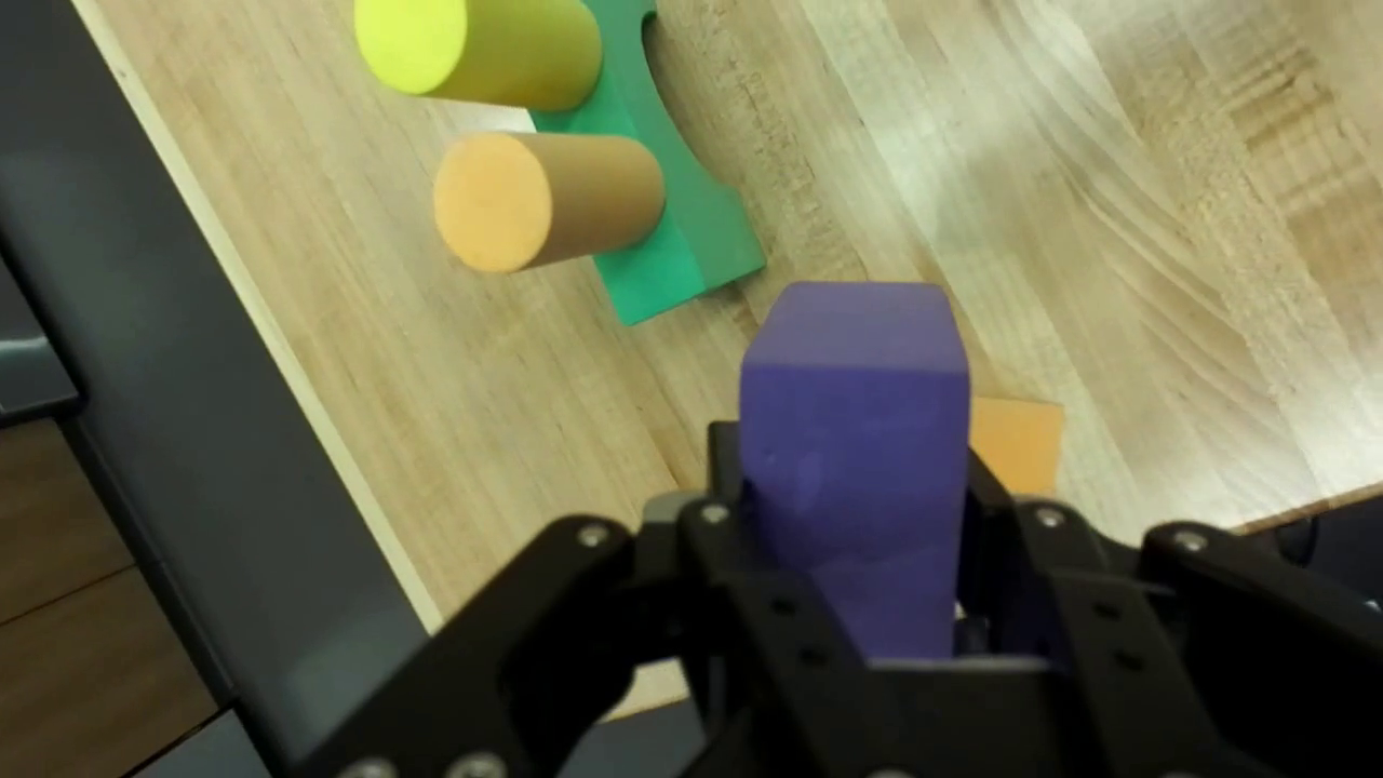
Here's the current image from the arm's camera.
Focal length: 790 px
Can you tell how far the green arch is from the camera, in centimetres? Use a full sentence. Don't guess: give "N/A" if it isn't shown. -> The range from the camera to the green arch is 28.2 cm.
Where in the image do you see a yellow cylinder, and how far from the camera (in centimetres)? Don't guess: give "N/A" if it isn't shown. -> [485, 49], 21.5 cm
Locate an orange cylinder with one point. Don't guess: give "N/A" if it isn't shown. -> [552, 201]
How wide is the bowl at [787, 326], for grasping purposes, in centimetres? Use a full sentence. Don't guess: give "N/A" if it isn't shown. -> N/A
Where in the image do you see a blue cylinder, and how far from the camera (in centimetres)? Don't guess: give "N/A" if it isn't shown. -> N/A
